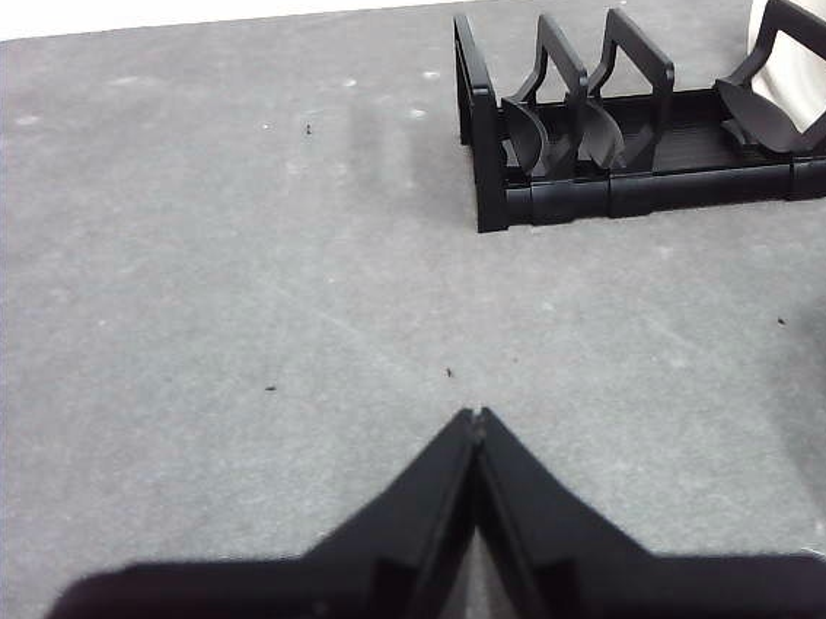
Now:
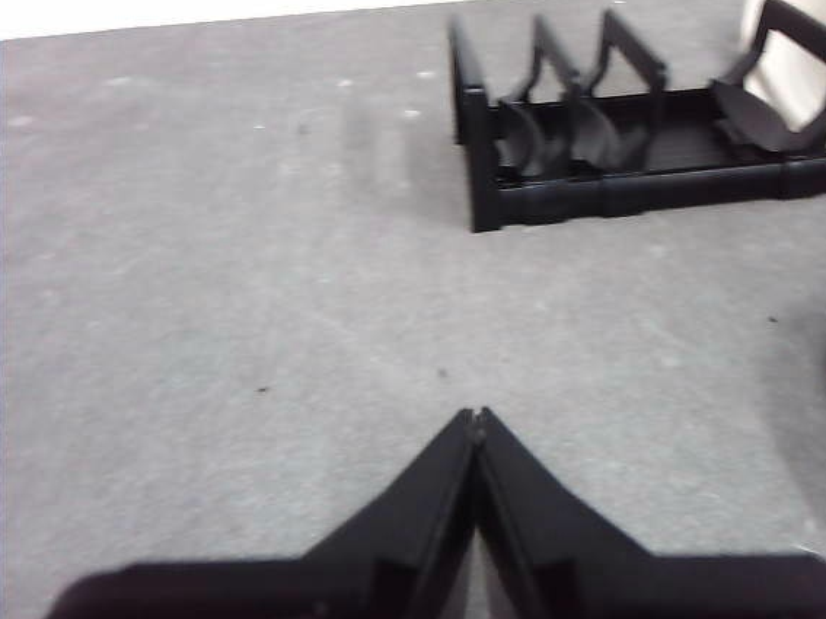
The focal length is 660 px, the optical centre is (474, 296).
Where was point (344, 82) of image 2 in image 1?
[349, 82]
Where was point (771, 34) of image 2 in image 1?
[779, 34]
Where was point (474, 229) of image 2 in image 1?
[480, 229]
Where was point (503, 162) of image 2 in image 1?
[509, 162]
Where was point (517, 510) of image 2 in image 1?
on the gripper
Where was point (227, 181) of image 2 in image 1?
[235, 180]
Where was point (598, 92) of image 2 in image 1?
[604, 92]
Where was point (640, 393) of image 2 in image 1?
[648, 394]
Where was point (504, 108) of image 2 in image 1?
[510, 108]
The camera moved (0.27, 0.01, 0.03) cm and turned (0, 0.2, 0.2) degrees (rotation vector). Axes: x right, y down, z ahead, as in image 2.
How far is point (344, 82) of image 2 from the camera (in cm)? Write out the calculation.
In image 1: (349, 82)
Lens distortion: small
Without the rotation = (349, 82) rotated by (0, -0.2, -0.2) degrees = (346, 82)
Parallax in x = 346 − 344 = 2 px, too small to triangulate
Depth ≈ 52.6 cm
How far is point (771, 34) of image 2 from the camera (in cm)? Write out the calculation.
In image 1: (779, 34)
Lens distortion: small
Without the rotation = (779, 34) rotated by (0, -0.2, -0.2) degrees = (775, 33)
Parallax in x = 775 − 771 = 4 px, too small to triangulate
Depth ≈ 41.6 cm
